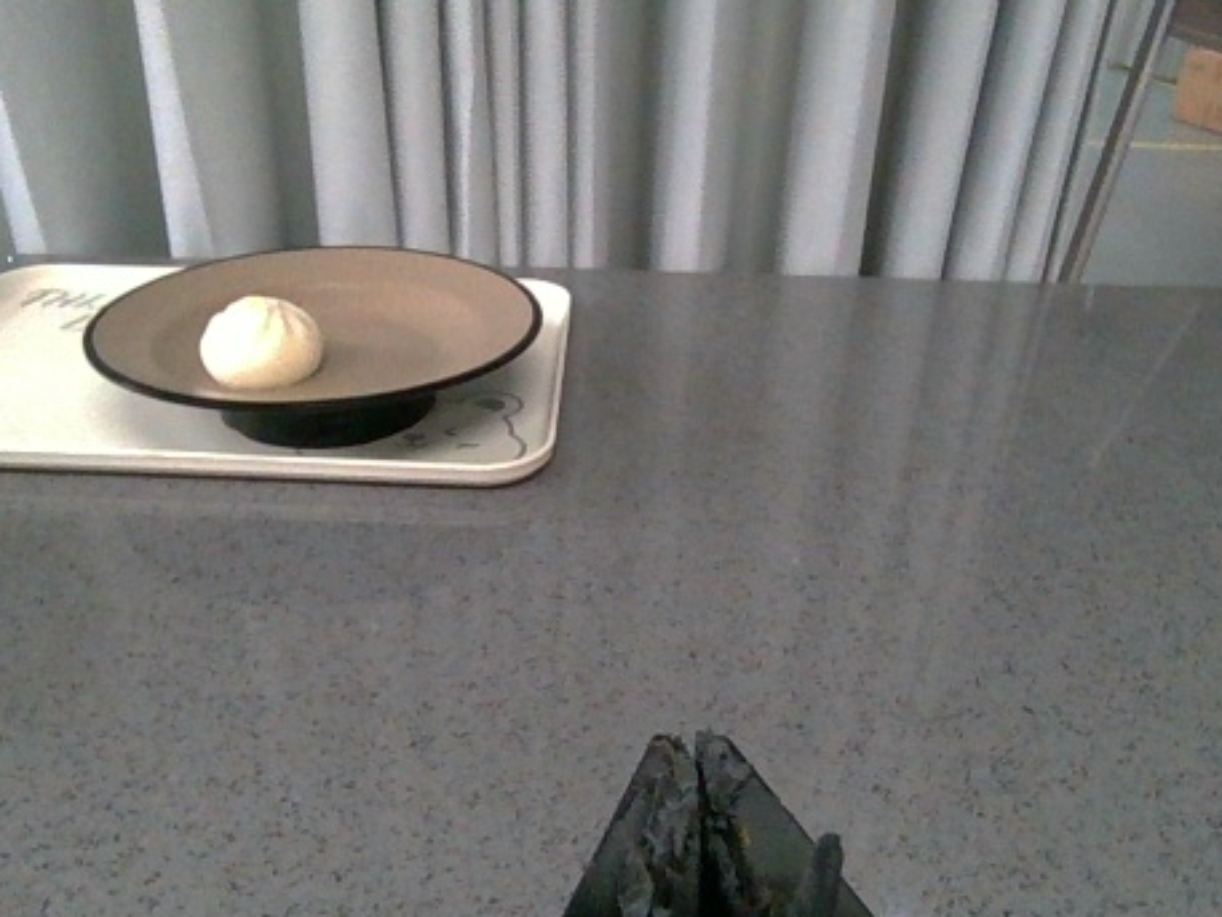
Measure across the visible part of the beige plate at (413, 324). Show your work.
Actual span ≈ 22.4 cm
Edge pixels: (86, 330), (538, 330)
Span in the image = 538 - 86 = 452 px
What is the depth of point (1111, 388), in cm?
62.0
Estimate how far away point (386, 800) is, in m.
0.33
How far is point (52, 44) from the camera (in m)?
0.73
